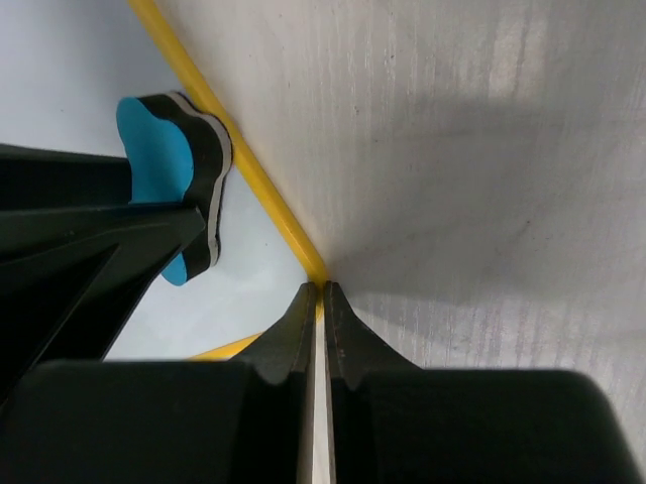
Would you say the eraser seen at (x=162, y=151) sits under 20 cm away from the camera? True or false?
True.
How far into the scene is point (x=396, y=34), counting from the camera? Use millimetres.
I'd say 101 mm.
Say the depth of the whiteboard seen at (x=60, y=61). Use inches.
The whiteboard seen at (x=60, y=61) sits about 6.7 in away.
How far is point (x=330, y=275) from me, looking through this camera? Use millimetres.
Roughly 149 mm from the viewpoint.
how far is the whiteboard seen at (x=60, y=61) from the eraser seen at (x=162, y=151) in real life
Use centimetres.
8.7 cm
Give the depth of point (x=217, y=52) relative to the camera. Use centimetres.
About 13.1 cm from the camera.
